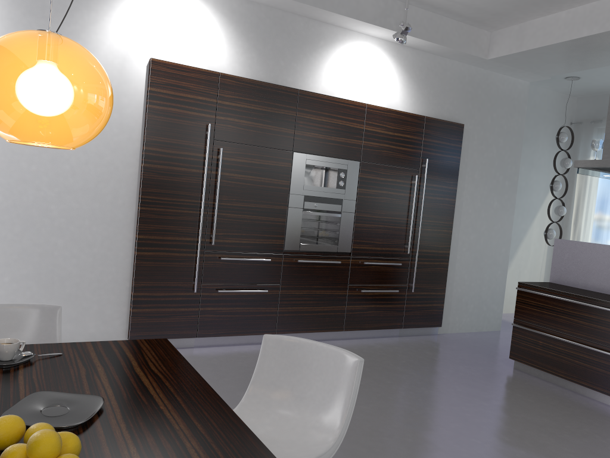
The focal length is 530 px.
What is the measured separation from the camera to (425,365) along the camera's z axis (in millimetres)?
5006

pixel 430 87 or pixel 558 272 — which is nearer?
pixel 558 272

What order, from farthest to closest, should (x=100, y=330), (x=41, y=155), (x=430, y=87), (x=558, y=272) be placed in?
1. (x=430, y=87)
2. (x=558, y=272)
3. (x=100, y=330)
4. (x=41, y=155)

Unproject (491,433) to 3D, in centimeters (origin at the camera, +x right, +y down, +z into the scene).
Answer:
(126, 138, 357)

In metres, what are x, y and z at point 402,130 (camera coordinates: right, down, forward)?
(1.06, -1.06, 5.73)

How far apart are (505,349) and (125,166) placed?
4434 mm

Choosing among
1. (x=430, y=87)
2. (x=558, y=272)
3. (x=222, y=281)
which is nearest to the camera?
(x=222, y=281)

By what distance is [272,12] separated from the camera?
4940 millimetres

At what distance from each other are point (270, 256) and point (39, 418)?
3705mm

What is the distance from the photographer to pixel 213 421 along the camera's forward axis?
1.53 metres

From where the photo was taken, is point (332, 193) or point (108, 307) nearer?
point (108, 307)

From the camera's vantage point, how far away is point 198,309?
4801 millimetres

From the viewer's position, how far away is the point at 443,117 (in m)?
6.07

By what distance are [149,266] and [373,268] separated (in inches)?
94.0

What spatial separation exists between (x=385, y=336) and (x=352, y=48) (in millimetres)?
3129

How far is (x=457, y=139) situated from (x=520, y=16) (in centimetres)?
141

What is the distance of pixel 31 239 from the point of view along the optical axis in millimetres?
4151

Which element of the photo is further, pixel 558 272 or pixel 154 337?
pixel 558 272

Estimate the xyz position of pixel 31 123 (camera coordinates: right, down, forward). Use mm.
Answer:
(-697, -268, 1345)

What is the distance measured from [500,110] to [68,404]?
617 cm

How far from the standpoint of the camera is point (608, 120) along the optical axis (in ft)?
16.4

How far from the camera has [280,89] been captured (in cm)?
499

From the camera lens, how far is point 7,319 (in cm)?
256
